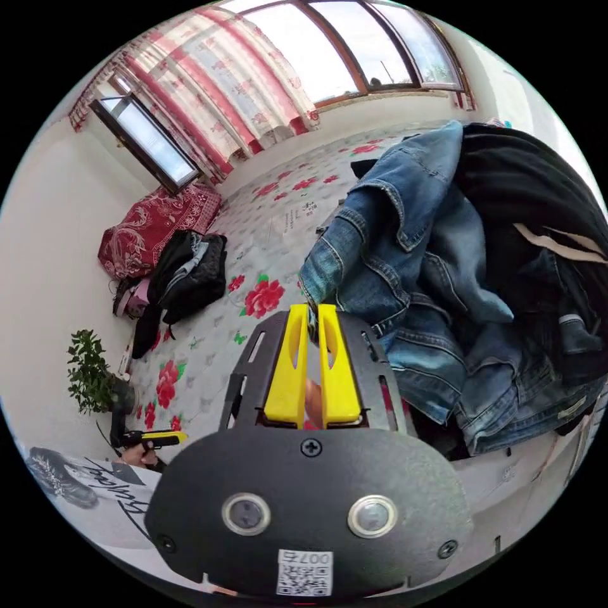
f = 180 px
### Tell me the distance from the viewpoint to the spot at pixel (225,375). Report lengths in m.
0.541 meters

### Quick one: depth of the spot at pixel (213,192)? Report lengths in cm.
167.5 centimeters

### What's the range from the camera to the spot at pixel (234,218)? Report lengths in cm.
134.6 centimeters

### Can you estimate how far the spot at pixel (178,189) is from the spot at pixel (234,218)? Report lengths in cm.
77.7 centimeters

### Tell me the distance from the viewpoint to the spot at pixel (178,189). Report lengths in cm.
125.3 centimeters

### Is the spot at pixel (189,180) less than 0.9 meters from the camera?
nope

